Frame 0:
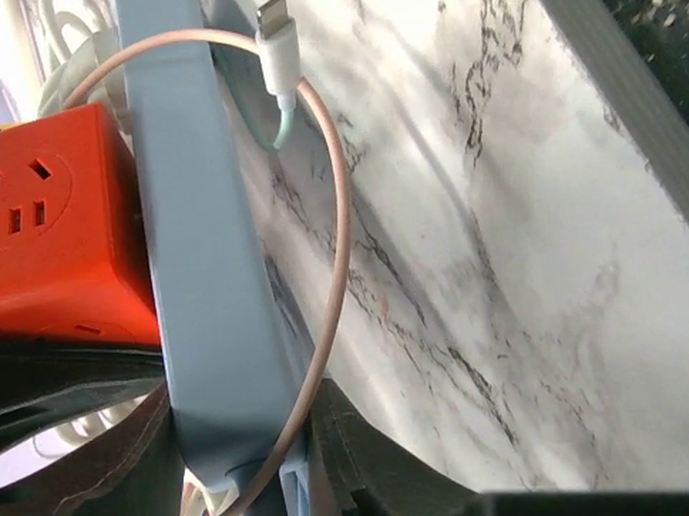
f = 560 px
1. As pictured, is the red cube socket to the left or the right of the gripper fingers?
left
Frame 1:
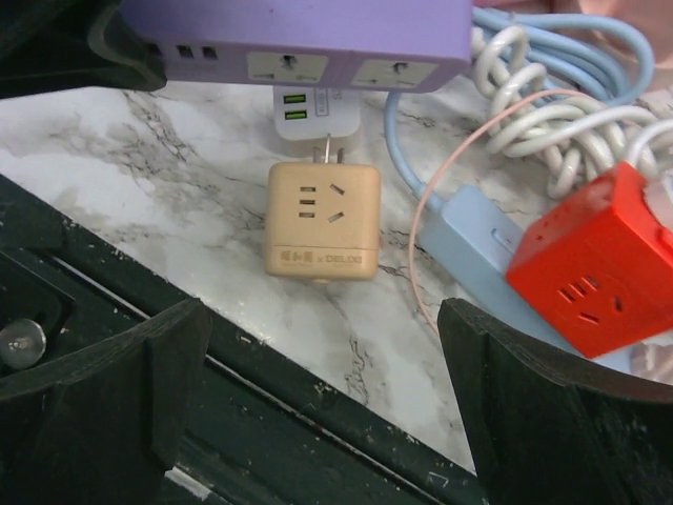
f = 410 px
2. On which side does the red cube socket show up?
right
